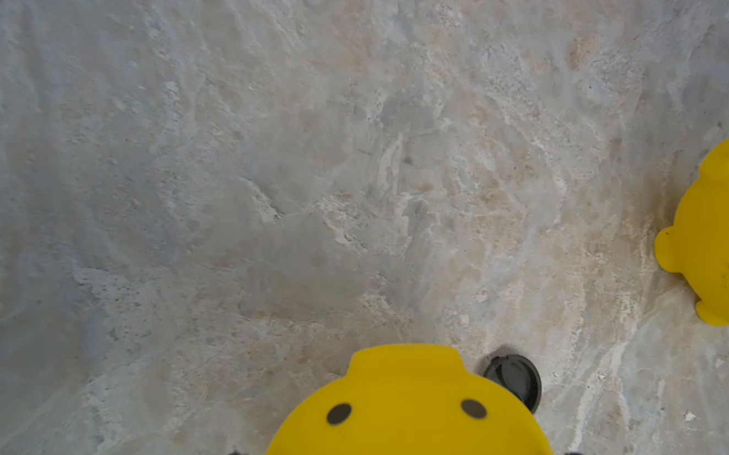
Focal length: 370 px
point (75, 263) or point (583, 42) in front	Point (75, 263)
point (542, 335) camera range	8.1 in
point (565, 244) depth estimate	8.6 in
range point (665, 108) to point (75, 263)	14.1 in
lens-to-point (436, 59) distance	8.7 in
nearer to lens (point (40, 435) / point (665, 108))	Point (40, 435)
